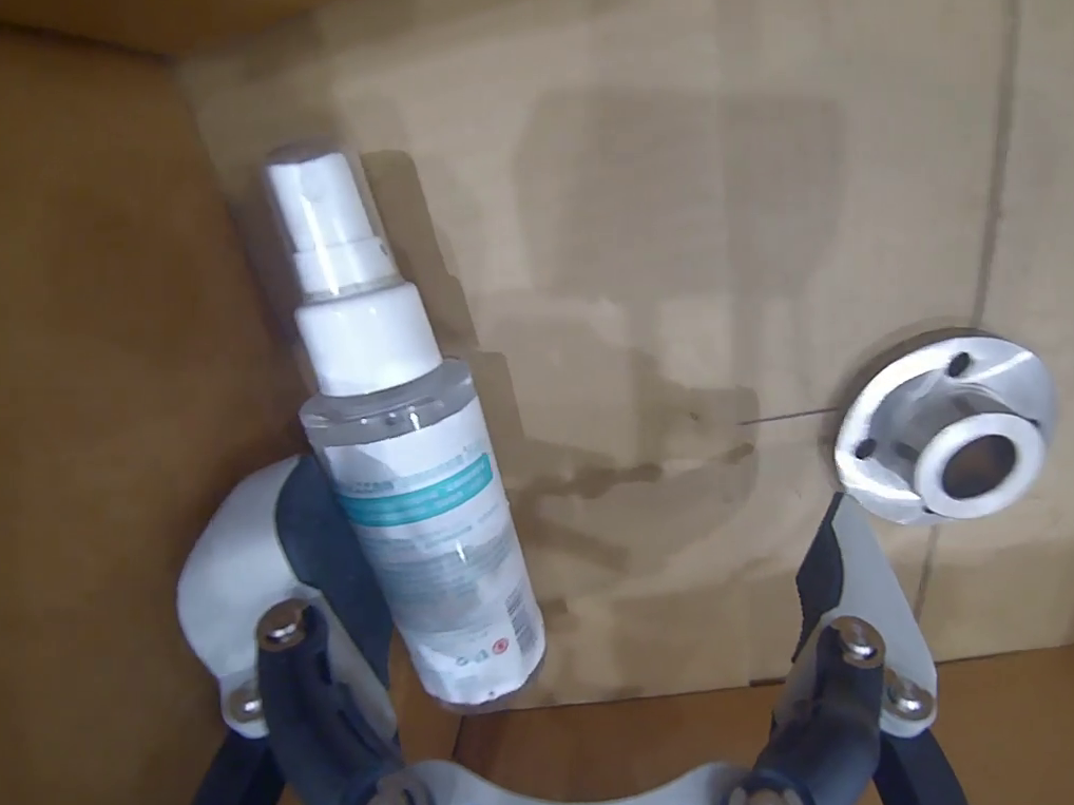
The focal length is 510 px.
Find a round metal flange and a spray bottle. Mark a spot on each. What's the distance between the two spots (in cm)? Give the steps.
Round metal flange: pixel (944, 435), depth: about 11.7 cm
Spray bottle: pixel (396, 426), depth: about 10.0 cm
Gap in the image plane: about 12.3 cm
Depth gap = 11.7 - 10.0 = 1.7 cm
Total distance = sqrt(gap in the image plane^2 + depth gap^2) = sqrt(12.3^2 + 1.7^2) = 12.4 cm
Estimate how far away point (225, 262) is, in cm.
11.3
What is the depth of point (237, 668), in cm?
8.6
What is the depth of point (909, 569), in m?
0.166
